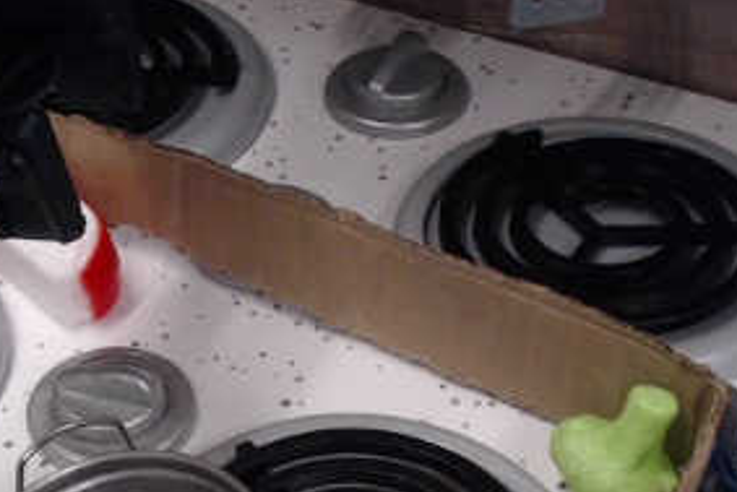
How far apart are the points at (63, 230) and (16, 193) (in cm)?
1.6
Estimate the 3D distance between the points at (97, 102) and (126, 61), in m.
0.022
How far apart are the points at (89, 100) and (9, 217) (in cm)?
5.8
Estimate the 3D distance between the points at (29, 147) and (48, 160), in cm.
1.0
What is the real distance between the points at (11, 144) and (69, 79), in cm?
7.8
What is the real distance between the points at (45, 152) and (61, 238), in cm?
3.1
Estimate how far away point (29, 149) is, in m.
0.411
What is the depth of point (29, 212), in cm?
44.4
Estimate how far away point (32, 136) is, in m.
0.410
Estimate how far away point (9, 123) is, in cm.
41.0
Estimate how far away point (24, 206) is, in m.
0.442
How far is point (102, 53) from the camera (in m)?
0.468
